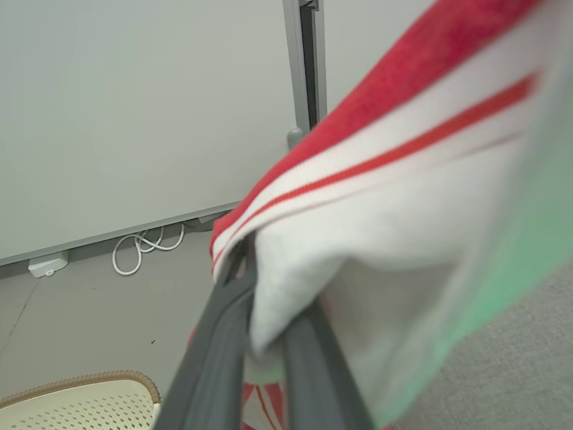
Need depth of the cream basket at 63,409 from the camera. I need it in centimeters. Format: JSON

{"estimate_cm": 44.5}

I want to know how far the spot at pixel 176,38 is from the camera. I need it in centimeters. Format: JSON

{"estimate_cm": 59.3}

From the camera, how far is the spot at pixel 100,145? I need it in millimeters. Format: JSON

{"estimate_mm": 676}

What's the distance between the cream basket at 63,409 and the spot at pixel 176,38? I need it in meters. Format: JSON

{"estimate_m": 0.642}

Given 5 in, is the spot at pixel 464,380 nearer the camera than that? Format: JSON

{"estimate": false}

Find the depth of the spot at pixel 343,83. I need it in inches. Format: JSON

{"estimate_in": 28.3}

